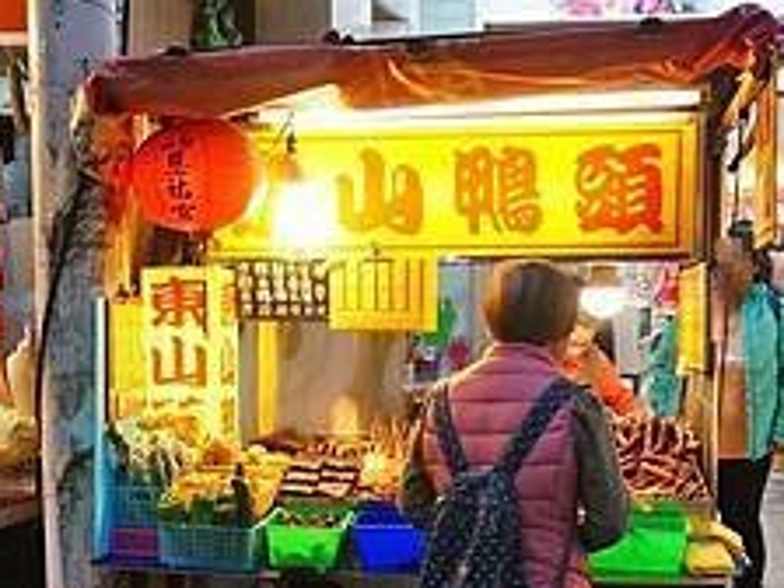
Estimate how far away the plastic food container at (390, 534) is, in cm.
478.5
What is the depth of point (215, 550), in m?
4.723
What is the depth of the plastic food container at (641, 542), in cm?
475.8
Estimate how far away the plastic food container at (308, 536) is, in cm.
480.1
